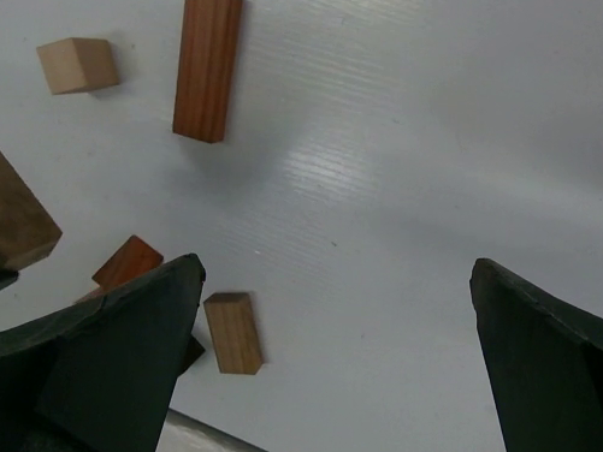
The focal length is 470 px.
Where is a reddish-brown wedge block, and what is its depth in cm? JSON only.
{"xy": [212, 12], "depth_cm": 27.2}
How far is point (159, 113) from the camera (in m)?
0.316
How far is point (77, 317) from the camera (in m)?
0.093
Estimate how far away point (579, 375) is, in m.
0.077
